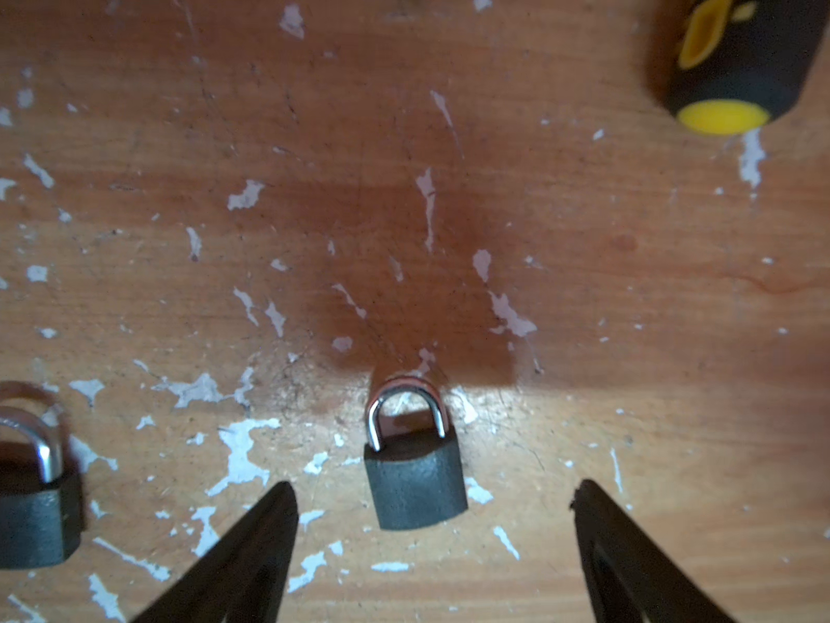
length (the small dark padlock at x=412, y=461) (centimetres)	4.9
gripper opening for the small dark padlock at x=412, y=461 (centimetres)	3.1
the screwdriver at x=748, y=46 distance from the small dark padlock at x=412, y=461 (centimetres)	13.3
